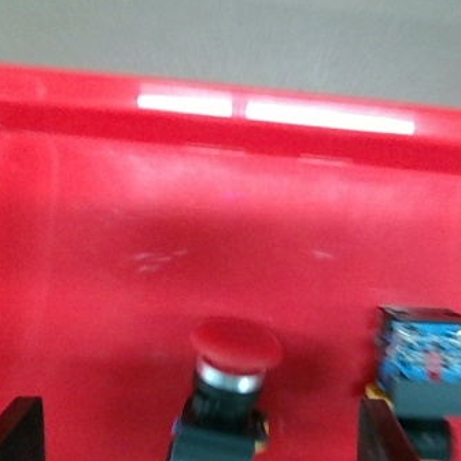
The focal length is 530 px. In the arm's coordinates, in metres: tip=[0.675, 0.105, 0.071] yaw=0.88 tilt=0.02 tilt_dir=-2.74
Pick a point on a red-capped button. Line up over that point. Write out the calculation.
Red-capped button: at (218, 424)
Spot straight below the gripper: (212, 350)
Offset right in the picture ~ 0.002 m
Offset up in the picture ~ -0.029 m
Picture right, in the arm's axes = (cos(yaw), sin(yaw)) = (cos(0.88), sin(0.88)) = (0.637, 0.771)
Picture up, in the arm's axes = (-sin(yaw), cos(yaw)) = (-0.771, 0.637)
Move = offset right * picture right + offset up * picture up = 0.002 * (0.637, 0.771) + (-0.029) * (-0.771, 0.637) = (0.024, -0.017) m
Target = tip + move = (0.675, 0.105) + (0.024, -0.017) = (0.699, 0.088) m
Length of the move = sqrt(0.024**2 + (-0.017)**2) = 0.029 m
Lined up before moving (within 0.02 m)? 0.029 >= 0.02, so no
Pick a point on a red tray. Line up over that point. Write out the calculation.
Red tray: at (69, 259)
Spot straight below the gripper: (212, 350)
Offset right in the picture ~ -0.064 m
Offset up in the picture ~ 0.035 m
Picture right, in the arm's axes = (cos(yaw), sin(yaw)) = (cos(0.88), sin(0.88)) = (0.637, 0.771)
Picture up, in the arm's axes = (-sin(yaw), cos(yaw)) = (-0.771, 0.637)
Move = offset right * picture right + offset up * picture up = -0.064 * (0.637, 0.771) + 0.035 * (-0.771, 0.637) = (-0.068, -0.027) m
Target = tip + move = (0.675, 0.105) + (-0.068, -0.027) = (0.607, 0.078) m
Length of the move = sqrt((-0.068)**2 + (-0.027)**2) = 0.073 m
Lined up before moving (within 0.02 m)? 0.073 >= 0.02, so no
